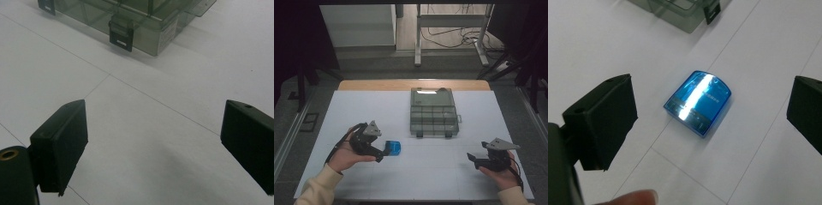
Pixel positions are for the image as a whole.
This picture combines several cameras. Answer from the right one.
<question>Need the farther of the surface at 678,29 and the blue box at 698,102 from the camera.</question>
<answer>The surface at 678,29</answer>
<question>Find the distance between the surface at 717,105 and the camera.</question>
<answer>18.4 centimeters</answer>
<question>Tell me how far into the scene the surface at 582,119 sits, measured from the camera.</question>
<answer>6.7 centimeters</answer>
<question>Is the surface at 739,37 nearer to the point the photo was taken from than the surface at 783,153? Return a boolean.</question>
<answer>False</answer>
